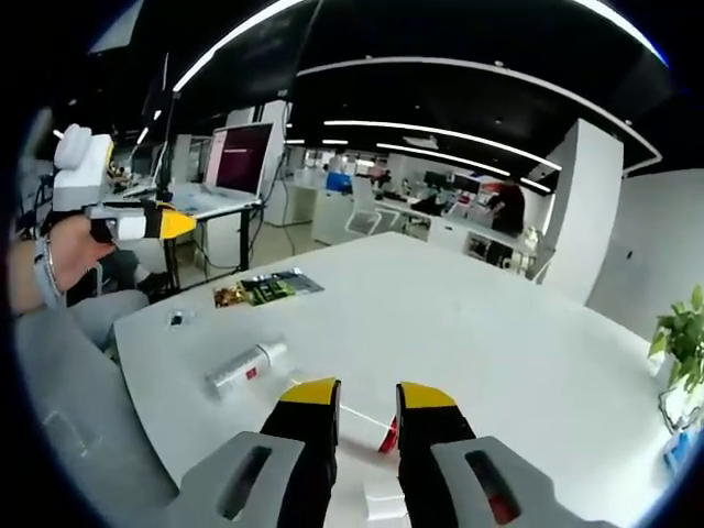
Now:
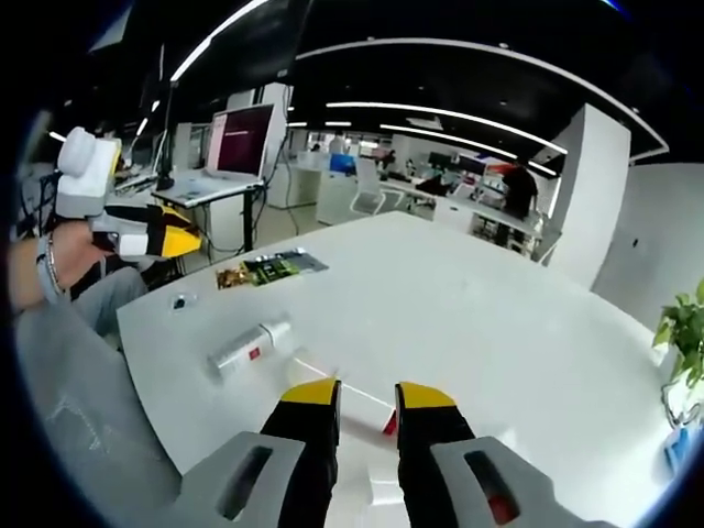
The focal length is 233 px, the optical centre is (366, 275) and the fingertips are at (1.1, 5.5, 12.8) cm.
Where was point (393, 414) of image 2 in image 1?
[389, 430]
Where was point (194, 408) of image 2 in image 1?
[191, 424]
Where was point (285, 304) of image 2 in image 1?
[281, 325]
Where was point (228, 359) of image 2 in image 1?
[225, 378]
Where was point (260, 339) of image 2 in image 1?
[257, 359]
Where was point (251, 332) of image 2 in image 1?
[248, 353]
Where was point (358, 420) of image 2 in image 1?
[354, 440]
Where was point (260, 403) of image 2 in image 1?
[256, 421]
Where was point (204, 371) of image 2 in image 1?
[201, 389]
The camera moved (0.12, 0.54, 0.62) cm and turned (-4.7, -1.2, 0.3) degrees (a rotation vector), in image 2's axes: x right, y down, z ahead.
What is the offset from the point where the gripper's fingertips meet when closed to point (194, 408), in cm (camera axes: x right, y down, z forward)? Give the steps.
Match in image 1: (191, 424)
Lens distortion: too large to triangulate
Estimated depth ≈ 16.2 cm
Right of the camera ≈ -18.0 cm
Down from the camera ≈ 13.9 cm
From the fingertips = (right, down, depth) − fingertips = (-18.0, 13.9, 16.2) − (1.1, 5.5, 12.8) = (-19.1, 8.4, 3.4) cm
If I closed now, would that point be between the fingertips? no
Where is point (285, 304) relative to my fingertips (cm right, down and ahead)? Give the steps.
Match in image 1: (281, 325)
Lens distortion: small
Corrected for the turn = (281, 325) rotated by (4.7, 1.2, -0.3) degrees = (288, 305)
Shift in x = 288 − 285 = 3 px, too small to triangulate
Estimated depth ≈ 35.1 cm
Right of the camera ≈ -12.9 cm
Down from the camera ≈ 4.6 cm
From the fingertips = (right, down, depth) − fingertips = (-12.9, 4.6, 35.1) − (1.1, 5.5, 12.8) = (-14.0, -0.9, 22.3) cm
If I closed now, would that point be between the fingertips? no
